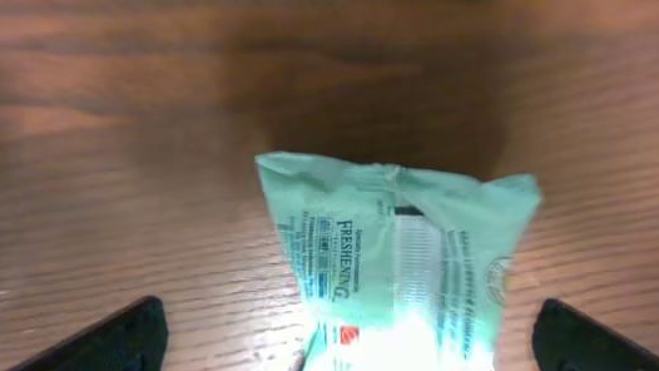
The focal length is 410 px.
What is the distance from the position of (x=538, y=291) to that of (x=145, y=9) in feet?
0.56

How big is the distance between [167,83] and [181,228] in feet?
0.17

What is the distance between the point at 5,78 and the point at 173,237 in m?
0.08

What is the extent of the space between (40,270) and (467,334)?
5.91 inches

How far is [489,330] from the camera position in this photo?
0.368 feet

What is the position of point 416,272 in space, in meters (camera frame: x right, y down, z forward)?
(0.024, 0.024, 0.113)

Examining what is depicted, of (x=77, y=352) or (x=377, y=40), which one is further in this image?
(x=377, y=40)

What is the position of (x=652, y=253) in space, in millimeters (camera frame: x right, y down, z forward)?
(119, 25, 144)

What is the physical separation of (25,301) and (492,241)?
16.6 cm

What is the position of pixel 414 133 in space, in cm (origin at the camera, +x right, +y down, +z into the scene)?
(3.0, -1.8, 14.2)

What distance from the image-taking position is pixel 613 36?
13.5cm

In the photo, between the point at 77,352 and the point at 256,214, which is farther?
the point at 256,214

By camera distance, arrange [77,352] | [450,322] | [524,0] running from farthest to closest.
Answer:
[524,0], [450,322], [77,352]

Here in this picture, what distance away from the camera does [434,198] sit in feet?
0.39

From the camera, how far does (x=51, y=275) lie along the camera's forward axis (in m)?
0.15

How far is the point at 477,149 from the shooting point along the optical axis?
14.2cm

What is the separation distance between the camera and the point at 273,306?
0.498 feet

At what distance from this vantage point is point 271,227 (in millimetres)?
148

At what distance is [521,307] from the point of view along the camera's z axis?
0.15 meters

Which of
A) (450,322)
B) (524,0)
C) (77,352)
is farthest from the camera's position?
(524,0)

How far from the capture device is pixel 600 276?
0.478ft

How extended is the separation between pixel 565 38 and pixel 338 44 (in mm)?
79

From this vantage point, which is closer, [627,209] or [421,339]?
[421,339]
